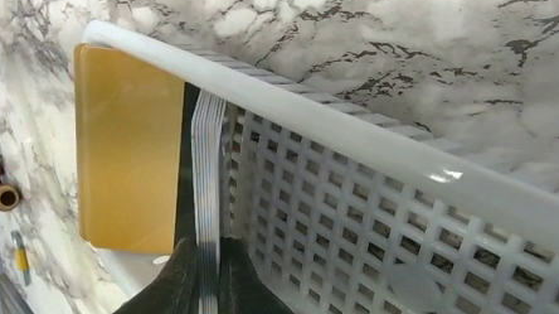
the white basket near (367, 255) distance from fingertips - 45 mm
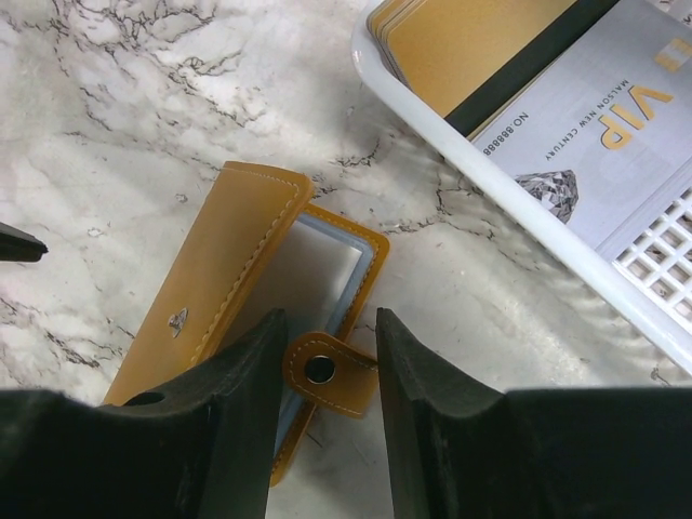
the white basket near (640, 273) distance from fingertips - 108 mm
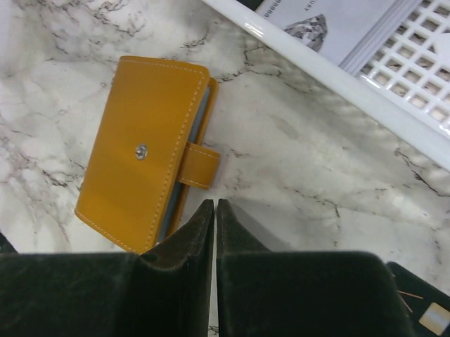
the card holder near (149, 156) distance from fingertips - 44 mm
